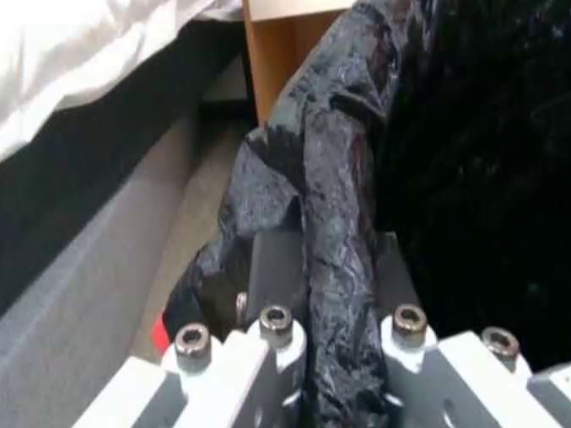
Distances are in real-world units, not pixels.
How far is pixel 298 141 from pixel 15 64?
0.34 metres

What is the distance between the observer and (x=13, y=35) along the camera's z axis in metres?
0.35

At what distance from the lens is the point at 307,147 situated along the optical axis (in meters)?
0.12

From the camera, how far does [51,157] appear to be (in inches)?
17.45

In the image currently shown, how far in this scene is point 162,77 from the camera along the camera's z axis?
64.2 centimetres

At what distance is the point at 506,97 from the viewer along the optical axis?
0.17 metres

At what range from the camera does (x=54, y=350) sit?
442mm

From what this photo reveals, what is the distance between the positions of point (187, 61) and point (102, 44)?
0.883ft

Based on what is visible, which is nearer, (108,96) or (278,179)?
(278,179)

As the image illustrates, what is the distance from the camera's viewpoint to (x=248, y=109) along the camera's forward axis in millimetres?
1202

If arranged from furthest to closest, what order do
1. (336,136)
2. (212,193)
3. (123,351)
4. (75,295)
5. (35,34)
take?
(212,193)
(123,351)
(75,295)
(35,34)
(336,136)

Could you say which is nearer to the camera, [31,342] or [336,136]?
[336,136]

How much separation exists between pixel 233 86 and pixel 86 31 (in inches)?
30.92

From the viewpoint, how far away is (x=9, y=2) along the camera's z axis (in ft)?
1.13

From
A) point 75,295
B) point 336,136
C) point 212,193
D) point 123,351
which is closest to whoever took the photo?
point 336,136

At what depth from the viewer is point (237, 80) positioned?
1.19 metres

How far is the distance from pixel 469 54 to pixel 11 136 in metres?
0.37

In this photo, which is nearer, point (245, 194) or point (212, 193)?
point (245, 194)

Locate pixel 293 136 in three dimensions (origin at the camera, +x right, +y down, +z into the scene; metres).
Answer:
(0.002, -0.018, 0.127)

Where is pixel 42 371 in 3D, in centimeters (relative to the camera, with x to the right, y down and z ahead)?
(-25.3, 12.3, 42.3)

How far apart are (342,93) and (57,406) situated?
0.45m

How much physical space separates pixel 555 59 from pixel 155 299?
2.054 feet

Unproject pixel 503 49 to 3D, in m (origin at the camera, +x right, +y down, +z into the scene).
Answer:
(0.086, -0.049, 0.162)
